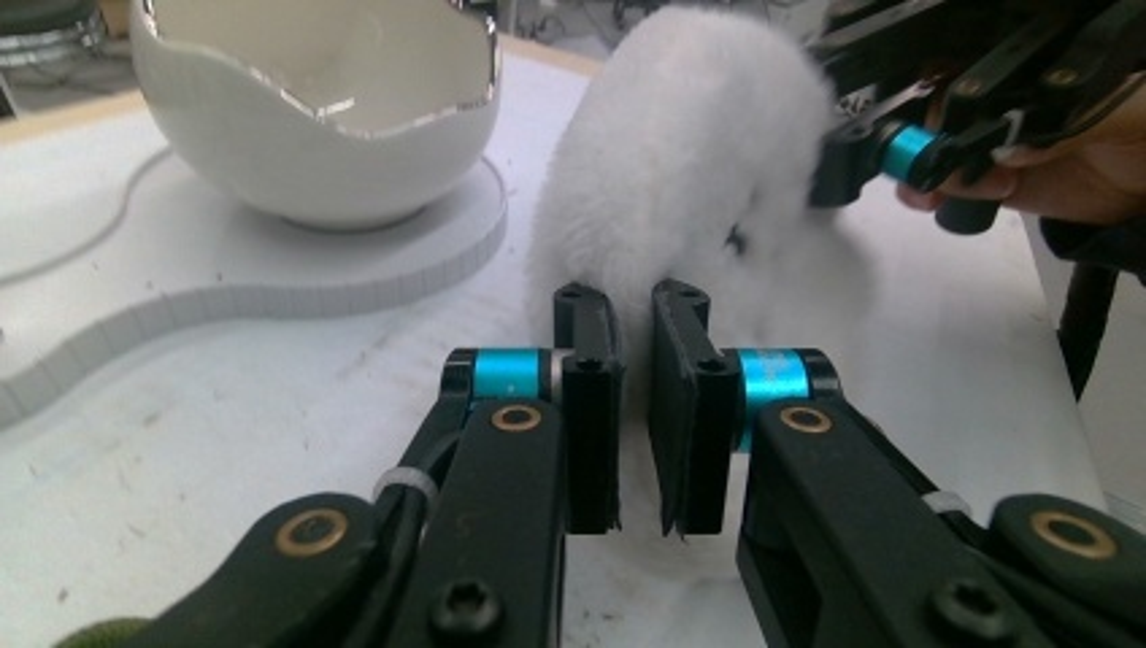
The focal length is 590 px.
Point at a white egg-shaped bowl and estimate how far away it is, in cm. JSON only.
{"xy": [363, 136], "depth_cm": 20.3}
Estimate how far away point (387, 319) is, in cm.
23.6
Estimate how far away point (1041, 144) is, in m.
0.18
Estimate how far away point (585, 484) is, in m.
0.09
